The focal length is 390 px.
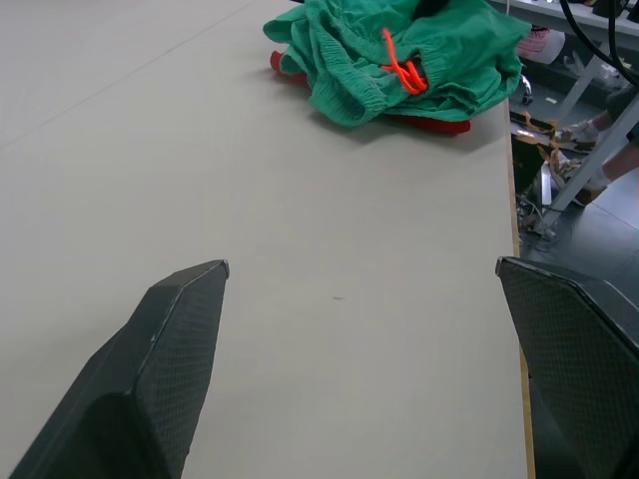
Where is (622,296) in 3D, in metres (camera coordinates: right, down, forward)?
(0.053, 0.010, 0.068)

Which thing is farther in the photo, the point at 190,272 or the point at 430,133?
the point at 430,133

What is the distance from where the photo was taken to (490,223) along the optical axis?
294 mm

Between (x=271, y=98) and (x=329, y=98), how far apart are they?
55 mm

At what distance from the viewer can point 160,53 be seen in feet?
1.31

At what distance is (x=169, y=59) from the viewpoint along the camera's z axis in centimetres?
39.3

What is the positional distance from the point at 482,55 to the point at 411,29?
2.82 inches

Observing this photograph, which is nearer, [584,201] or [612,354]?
[612,354]

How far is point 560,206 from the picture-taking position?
1.31 metres

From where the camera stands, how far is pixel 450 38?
1.171 feet

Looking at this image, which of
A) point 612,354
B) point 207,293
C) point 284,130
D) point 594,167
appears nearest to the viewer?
point 612,354

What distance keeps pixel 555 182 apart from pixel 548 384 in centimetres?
161.8

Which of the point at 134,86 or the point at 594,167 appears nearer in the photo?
the point at 134,86

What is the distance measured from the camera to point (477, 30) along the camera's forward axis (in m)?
0.36

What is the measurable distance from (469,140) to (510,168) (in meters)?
0.04

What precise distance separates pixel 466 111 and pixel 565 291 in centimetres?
31.9

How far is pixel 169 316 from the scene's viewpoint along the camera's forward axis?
6.6cm

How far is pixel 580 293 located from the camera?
6.9 cm

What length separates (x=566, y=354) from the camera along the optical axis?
0.241ft

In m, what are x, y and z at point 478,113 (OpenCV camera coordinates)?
(0.145, -0.113, 0.351)

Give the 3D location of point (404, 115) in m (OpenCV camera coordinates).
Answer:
(0.077, -0.110, 0.350)

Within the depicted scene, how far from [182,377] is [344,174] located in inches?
9.77

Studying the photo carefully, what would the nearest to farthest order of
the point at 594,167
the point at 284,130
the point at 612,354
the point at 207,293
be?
the point at 612,354, the point at 207,293, the point at 284,130, the point at 594,167
